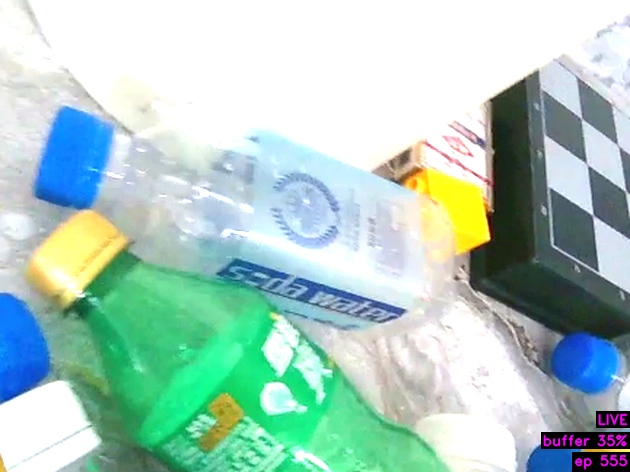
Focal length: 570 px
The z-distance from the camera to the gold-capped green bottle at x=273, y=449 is 157mm.
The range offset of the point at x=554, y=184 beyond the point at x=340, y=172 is 120mm.
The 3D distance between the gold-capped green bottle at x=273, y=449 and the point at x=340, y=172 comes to 106mm.
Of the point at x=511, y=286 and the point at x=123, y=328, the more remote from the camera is the point at x=511, y=286.
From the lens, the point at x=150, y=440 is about 157mm away.
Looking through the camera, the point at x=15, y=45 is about 224mm away.
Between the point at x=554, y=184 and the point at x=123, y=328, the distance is 267mm.
